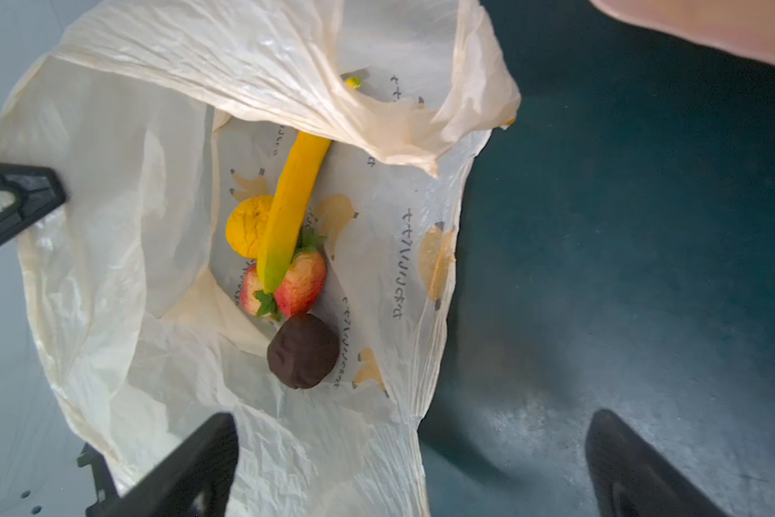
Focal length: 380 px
Query: In the camera image, which side of the mouth lifted is the hand on: right or left? Answer in JSON.
Result: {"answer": "right"}
Query: Does pushing the gripper 30 cm ahead make its fingertips overshoot the dark brown ball? Answer in JSON.
Result: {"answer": true}
Query: Would the fingers be to the right of the dark brown ball in this picture? Answer in JSON.
Result: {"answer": true}
Query: Direction in the image for moving the dark brown ball to the orange round fruit located at (246, 228)? Answer up or down. Answer in JSON.
Result: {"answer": "up"}
Query: Can you tell me whether moving the gripper 20 cm forward would bring its fingertips beyond the mouth lifted? Answer in JSON.
Result: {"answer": true}
Query: Suppose the mouth lifted doesn't move. Would the banana have to travel farther from the camera or closer to the camera to reach it? Answer in JSON.
Result: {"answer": "closer"}
